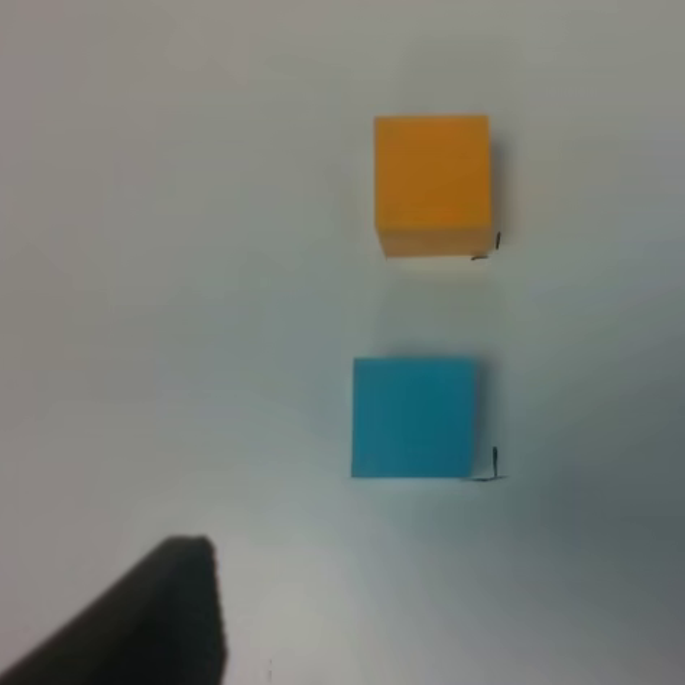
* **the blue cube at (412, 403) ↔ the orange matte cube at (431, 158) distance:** 86 mm.
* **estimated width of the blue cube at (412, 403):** 40 mm.
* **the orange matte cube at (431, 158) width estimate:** 39 mm.
